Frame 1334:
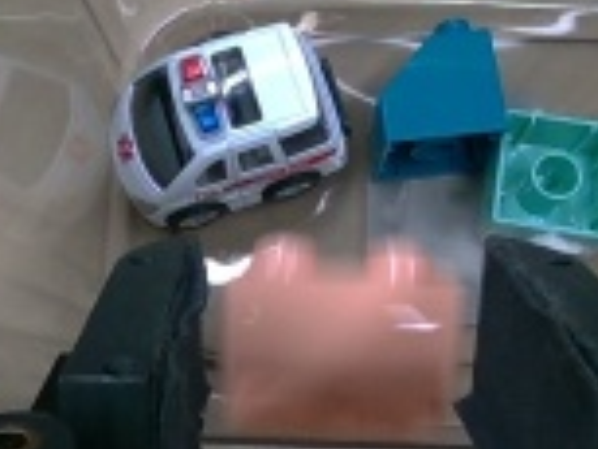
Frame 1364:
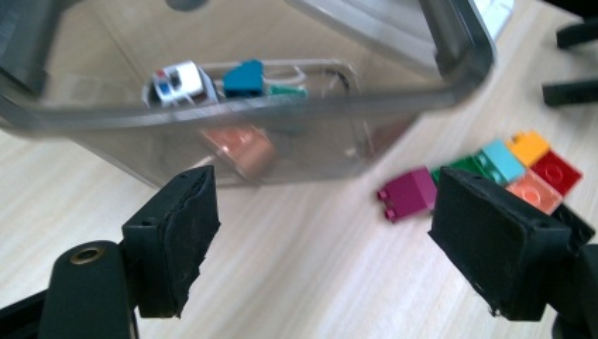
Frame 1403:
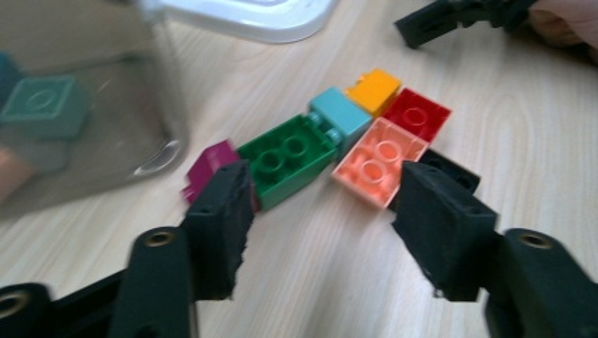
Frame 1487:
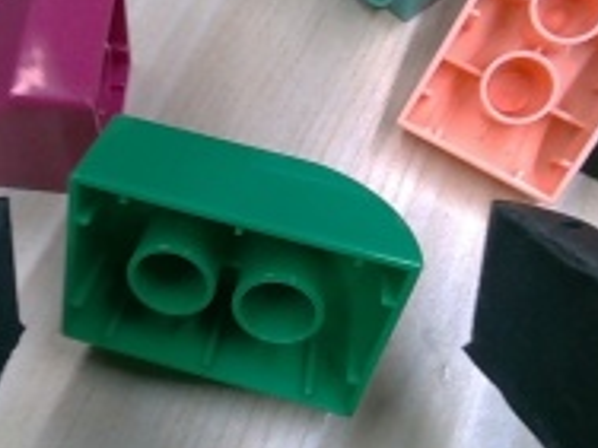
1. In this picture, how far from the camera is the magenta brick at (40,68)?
That's 0.11 m.
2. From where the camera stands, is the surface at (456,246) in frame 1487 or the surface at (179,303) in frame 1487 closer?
That would be the surface at (179,303) in frame 1487.
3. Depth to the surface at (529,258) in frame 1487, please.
About 0.09 m from the camera.
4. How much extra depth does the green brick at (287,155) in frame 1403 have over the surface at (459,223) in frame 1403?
The green brick at (287,155) in frame 1403 is 0.09 m farther back.
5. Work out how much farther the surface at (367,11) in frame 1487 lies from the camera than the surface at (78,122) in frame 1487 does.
That's about 0.05 m.
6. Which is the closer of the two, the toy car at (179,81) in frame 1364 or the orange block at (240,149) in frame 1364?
The orange block is nearer.
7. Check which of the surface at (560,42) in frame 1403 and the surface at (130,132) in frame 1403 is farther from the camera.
The surface at (560,42) in frame 1403, I'd say.
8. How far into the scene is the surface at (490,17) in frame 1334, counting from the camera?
0.27 m or so.
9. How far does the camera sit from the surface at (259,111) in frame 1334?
Estimated at 0.21 m.
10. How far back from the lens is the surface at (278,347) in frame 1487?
0.10 m.
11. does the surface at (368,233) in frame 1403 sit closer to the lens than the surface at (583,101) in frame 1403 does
Yes
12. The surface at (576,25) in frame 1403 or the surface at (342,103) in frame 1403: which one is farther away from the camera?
My answer is the surface at (576,25) in frame 1403.
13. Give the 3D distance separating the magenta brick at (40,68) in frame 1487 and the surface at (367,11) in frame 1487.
0.08 m
